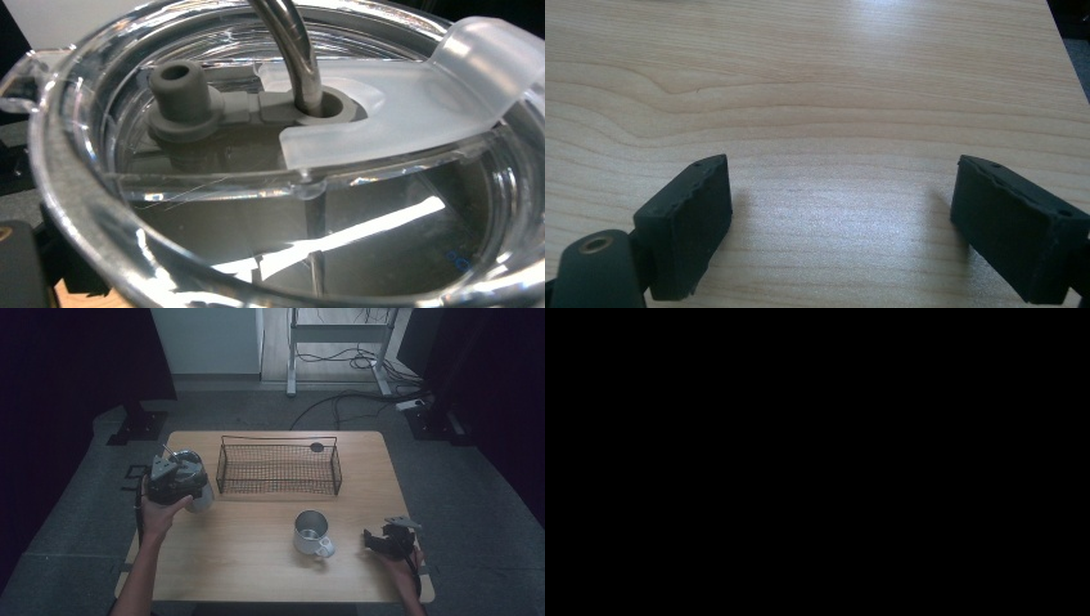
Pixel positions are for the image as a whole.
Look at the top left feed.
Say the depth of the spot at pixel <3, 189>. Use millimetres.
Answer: 1056 millimetres
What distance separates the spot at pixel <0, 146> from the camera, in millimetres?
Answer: 1109 millimetres
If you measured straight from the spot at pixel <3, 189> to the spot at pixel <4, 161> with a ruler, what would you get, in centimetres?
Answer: 14.3 centimetres
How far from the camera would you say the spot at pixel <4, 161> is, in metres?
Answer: 1.128 metres
